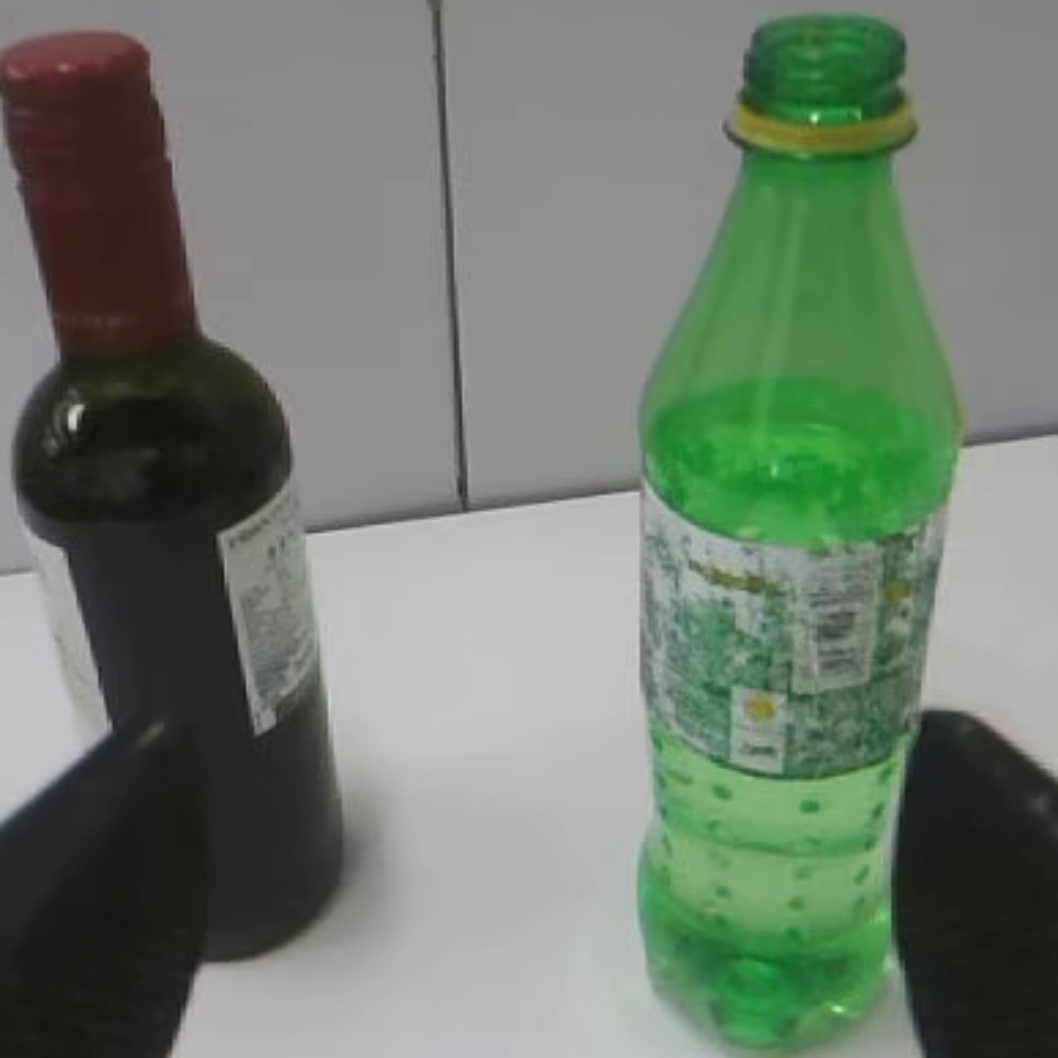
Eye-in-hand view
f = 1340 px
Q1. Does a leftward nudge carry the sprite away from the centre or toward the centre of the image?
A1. Toward the centre

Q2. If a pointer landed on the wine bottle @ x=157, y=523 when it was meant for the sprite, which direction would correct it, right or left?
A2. Right

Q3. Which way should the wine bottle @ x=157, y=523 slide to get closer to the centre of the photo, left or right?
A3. Right

